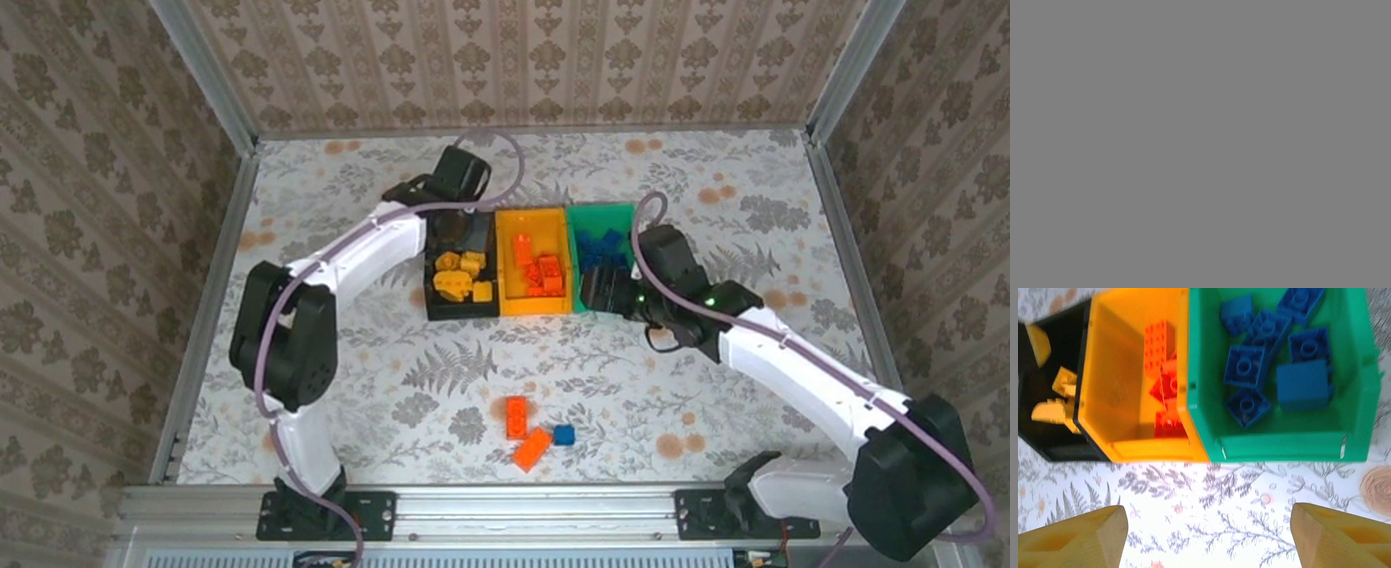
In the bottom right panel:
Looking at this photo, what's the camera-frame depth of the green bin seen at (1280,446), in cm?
About 18 cm from the camera.

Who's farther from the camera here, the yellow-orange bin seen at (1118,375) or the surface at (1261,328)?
The yellow-orange bin seen at (1118,375) is more distant.

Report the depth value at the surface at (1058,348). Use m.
Looks like 0.32 m.

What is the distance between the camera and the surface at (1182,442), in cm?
Roughly 21 cm from the viewpoint.

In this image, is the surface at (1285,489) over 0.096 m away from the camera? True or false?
True

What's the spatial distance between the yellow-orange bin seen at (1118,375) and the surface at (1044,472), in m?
It comes to 0.23 m.

